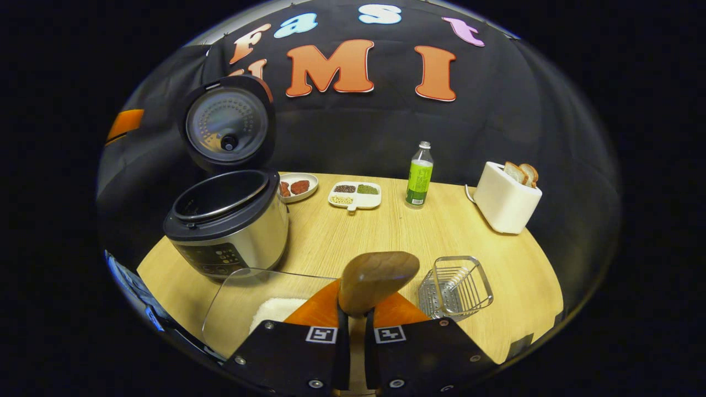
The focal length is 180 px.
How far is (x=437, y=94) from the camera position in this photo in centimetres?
50.4

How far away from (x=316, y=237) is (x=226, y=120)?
0.363 m

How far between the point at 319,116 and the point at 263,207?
0.585 metres

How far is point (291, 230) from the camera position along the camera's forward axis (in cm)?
41.5

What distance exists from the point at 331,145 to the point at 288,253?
0.542 m

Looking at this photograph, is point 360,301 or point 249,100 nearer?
point 360,301

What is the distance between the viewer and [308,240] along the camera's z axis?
15.08 inches

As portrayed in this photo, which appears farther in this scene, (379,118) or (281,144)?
(281,144)

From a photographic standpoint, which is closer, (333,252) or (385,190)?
(333,252)

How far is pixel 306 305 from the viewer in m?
0.093

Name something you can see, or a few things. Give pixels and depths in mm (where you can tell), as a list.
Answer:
- small plate (294, 186): 602 mm
- wooden table (386, 231): 411 mm
- wooden spoon (378, 278)
- wire chopstick holder (455, 286)
- white toaster (507, 196)
- green bottle (419, 176): 449 mm

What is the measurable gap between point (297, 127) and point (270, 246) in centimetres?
63.7

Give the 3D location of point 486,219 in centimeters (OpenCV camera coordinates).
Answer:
(39.0, 5.8, 41.3)

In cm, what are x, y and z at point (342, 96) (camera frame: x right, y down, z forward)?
(-4.6, -47.5, 57.9)

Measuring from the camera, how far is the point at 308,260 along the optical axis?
1.075 feet

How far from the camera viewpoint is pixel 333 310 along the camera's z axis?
9.0cm

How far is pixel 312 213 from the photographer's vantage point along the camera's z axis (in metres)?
0.487

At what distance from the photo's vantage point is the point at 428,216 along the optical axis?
1.526ft
